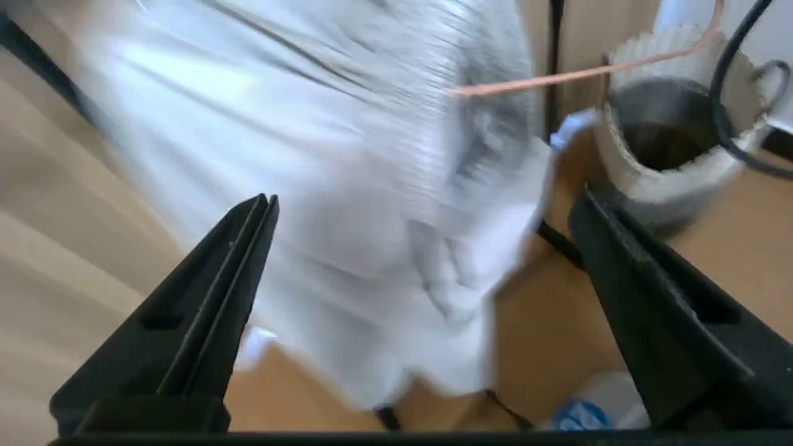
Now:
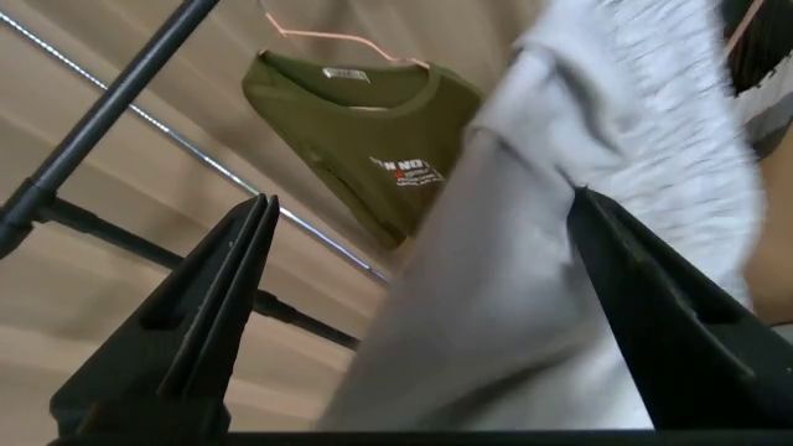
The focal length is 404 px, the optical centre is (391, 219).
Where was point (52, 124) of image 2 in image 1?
out of view
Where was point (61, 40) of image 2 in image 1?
out of view
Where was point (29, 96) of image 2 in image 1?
out of view
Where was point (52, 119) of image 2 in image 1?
out of view
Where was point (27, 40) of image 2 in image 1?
out of view
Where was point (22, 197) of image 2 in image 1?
out of view
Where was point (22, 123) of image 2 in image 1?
out of view
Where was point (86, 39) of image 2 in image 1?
out of view
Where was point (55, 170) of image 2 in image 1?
out of view
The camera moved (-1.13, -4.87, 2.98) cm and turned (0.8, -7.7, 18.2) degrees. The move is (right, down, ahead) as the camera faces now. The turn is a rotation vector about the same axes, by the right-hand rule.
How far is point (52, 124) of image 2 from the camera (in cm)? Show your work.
Same point in image 1: out of view, so can't triangulate
Depth by eye ~ 48.6 cm
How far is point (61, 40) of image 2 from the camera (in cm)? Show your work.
Same point in image 1: out of view, so can't triangulate
Depth by eye ~ 46.8 cm
